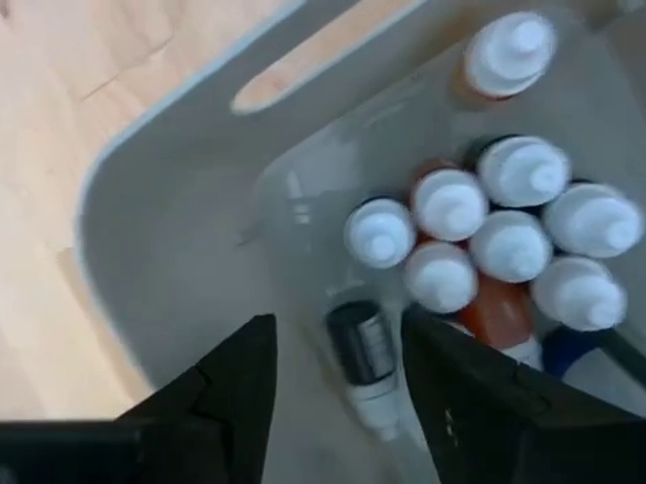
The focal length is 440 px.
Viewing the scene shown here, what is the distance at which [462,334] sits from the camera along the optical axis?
0.297 feet

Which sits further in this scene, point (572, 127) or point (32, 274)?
point (32, 274)

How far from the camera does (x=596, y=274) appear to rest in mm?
96

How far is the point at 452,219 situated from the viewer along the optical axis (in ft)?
0.33

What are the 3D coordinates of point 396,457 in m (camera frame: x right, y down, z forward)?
(0.025, 0.076, 0.153)

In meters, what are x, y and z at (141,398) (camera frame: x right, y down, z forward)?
(-0.074, 0.064, 0.171)

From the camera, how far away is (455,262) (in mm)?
102

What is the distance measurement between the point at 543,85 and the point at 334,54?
0.195 ft

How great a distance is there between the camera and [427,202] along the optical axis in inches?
4.01

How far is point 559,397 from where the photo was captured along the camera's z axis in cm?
6.5

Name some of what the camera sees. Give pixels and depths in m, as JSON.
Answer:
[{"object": "small dark-ended bottle", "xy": [360, 342], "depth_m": 0.134}]

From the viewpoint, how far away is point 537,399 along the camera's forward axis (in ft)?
0.21

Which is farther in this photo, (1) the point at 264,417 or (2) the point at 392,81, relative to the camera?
(2) the point at 392,81

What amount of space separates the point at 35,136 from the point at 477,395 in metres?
0.17

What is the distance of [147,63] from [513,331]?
137mm

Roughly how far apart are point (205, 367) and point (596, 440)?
0.06 meters

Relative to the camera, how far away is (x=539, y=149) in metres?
0.09

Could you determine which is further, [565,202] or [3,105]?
[3,105]
